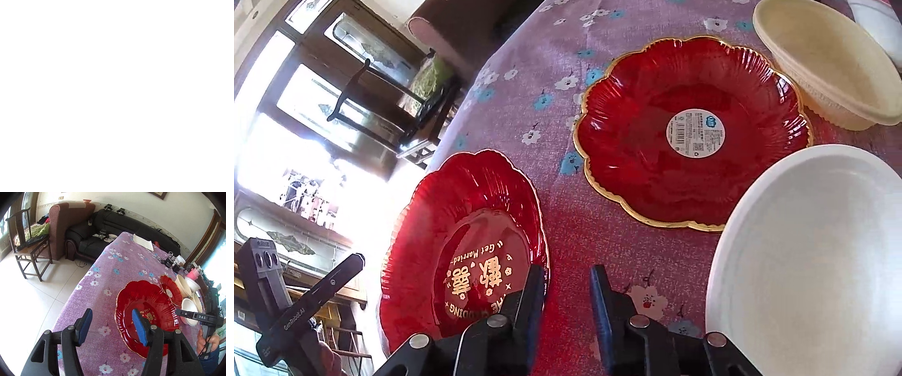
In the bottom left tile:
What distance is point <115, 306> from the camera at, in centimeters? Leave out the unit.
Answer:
20.7
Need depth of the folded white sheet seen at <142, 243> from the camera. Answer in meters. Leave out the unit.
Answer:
0.592
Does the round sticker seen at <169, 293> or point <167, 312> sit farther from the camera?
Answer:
round sticker seen at <169, 293>
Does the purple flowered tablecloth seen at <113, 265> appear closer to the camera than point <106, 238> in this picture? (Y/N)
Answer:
Y
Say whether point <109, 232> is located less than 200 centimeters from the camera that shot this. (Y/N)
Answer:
Y
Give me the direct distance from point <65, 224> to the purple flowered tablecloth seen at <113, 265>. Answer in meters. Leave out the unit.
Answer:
1.152
